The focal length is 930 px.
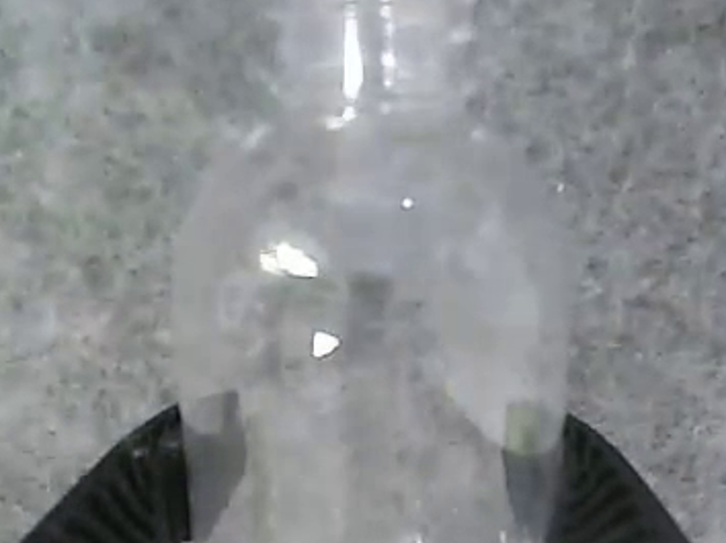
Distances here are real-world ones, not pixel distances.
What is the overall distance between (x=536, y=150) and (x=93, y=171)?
0.206 feet

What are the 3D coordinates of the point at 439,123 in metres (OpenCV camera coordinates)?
(0.010, -0.020, 0.124)

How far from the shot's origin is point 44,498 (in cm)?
14.5

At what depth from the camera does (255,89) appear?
128 millimetres

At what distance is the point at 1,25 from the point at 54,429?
5.9 centimetres

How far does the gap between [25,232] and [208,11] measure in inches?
1.59

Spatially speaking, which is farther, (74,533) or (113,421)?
(113,421)

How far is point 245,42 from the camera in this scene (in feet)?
0.42

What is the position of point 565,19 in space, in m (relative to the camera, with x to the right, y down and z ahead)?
(0.028, -0.035, 0.130)

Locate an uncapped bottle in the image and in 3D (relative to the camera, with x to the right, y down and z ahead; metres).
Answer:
[370, 236], at (0.001, -0.005, 0.124)

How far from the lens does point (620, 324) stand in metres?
0.14

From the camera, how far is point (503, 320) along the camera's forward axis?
131 millimetres

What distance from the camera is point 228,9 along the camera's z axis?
4.94 inches

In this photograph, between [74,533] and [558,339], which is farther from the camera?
[558,339]

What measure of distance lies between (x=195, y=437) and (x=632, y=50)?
81 millimetres

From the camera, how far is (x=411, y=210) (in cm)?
12.4

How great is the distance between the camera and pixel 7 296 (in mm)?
134
